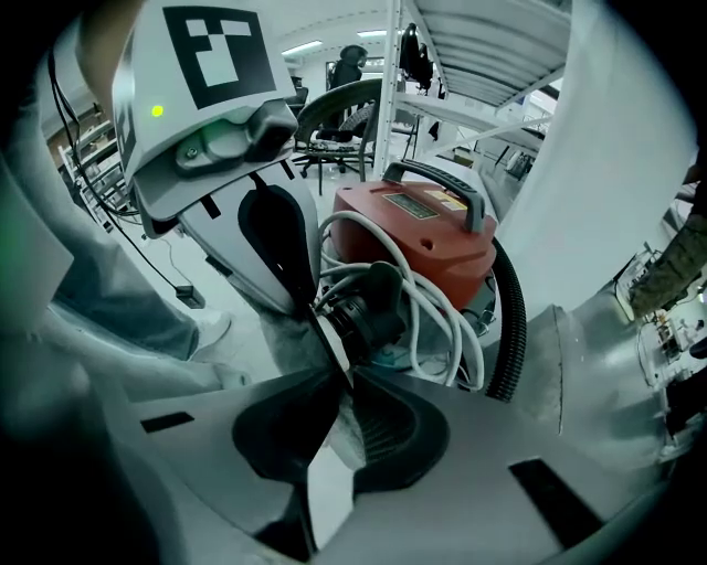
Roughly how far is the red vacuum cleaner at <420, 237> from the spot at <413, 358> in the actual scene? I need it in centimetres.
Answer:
11.2 centimetres
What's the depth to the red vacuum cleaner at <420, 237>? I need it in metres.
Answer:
Approximately 0.136 metres.
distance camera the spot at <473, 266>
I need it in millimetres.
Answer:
145 millimetres or so.
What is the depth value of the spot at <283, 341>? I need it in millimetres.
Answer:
Roughly 123 millimetres.
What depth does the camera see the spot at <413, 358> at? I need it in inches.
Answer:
5.7 inches or so.
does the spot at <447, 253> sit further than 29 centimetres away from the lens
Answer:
No.
